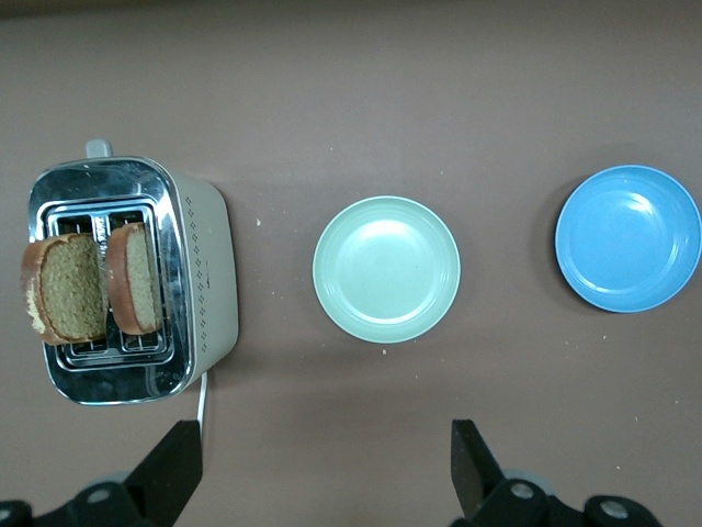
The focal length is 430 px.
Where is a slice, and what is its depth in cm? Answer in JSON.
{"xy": [61, 280], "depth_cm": 39.4}
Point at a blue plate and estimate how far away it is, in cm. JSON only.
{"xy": [627, 231], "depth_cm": 57.7}
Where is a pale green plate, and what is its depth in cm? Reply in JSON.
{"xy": [386, 266], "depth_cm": 59.1}
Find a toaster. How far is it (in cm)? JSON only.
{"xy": [93, 194], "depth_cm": 41.3}
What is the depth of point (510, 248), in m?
0.591
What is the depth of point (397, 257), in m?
0.589
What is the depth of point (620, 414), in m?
0.601
